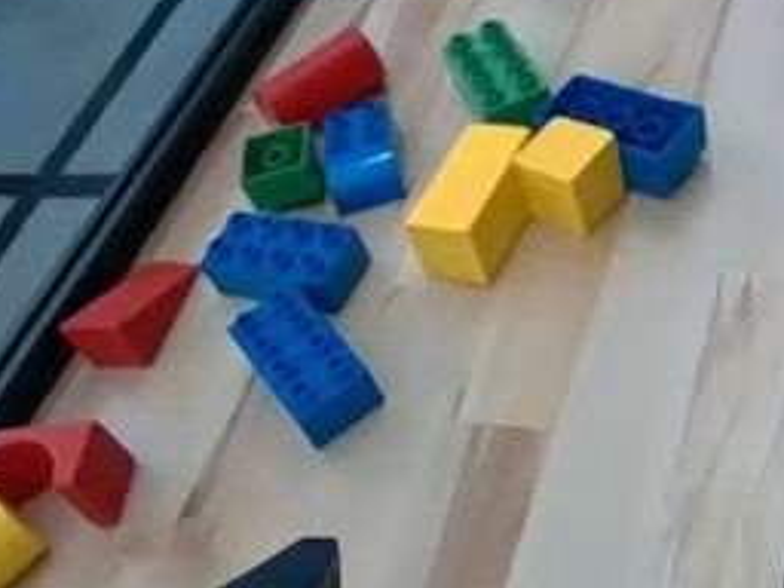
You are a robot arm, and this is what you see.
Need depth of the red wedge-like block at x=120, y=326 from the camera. 402 mm.
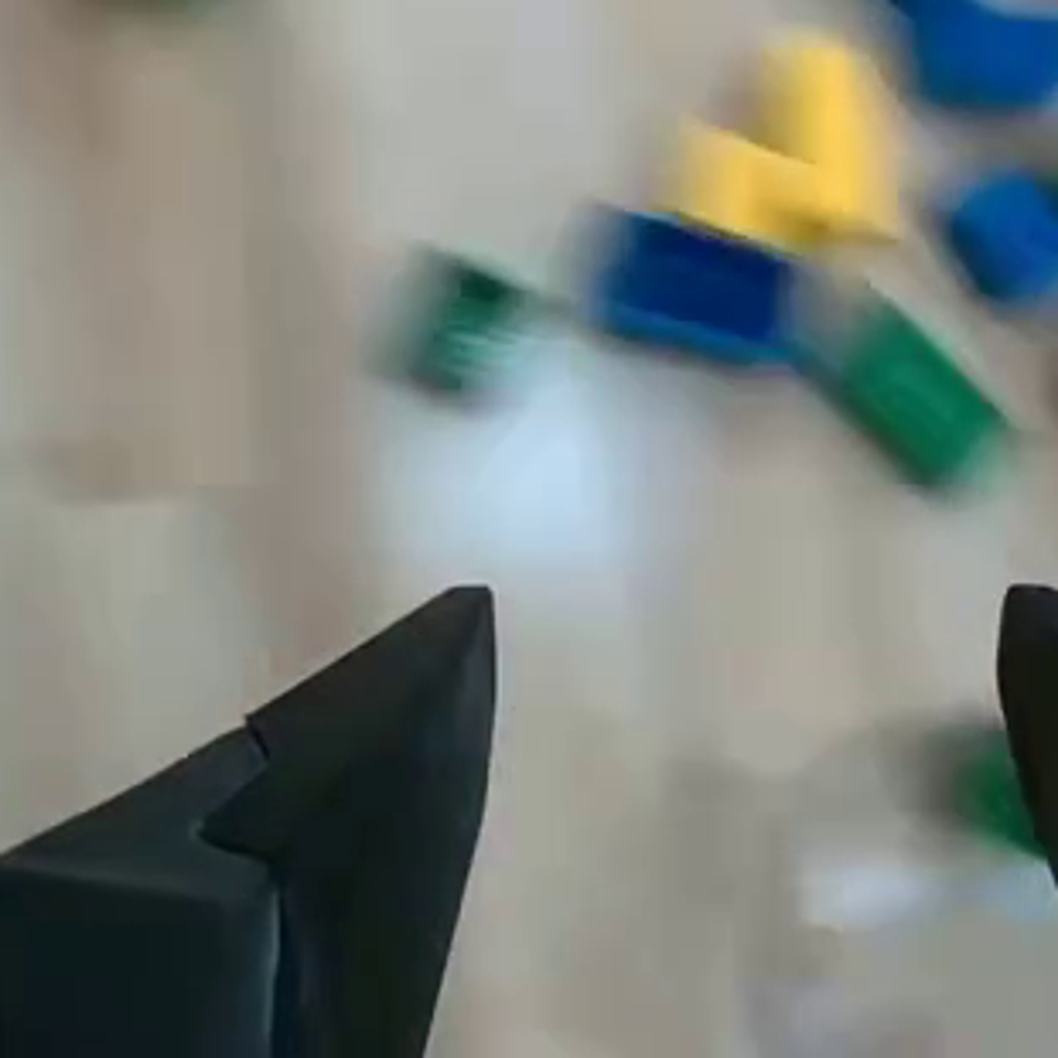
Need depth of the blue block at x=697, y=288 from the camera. 331 mm.
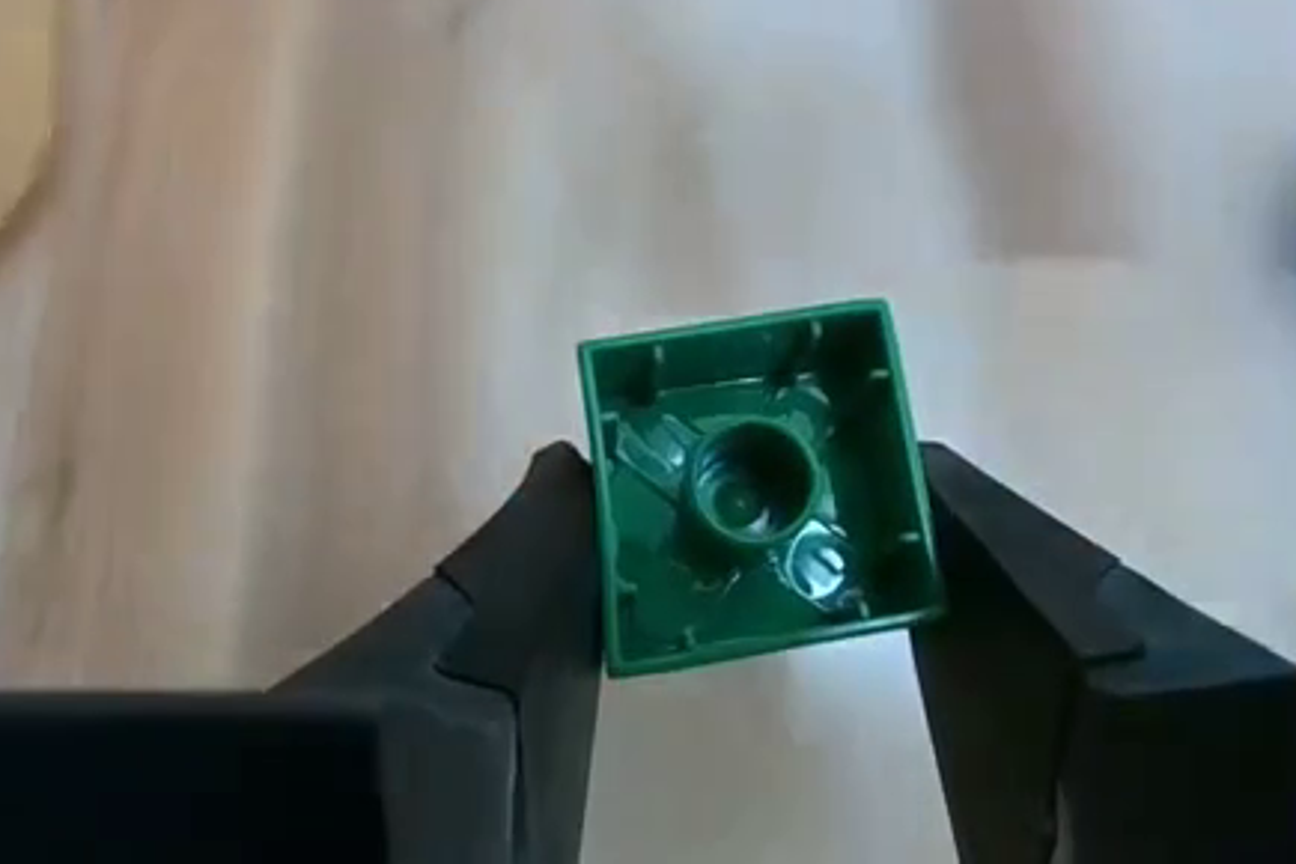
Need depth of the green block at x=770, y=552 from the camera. 90 mm.
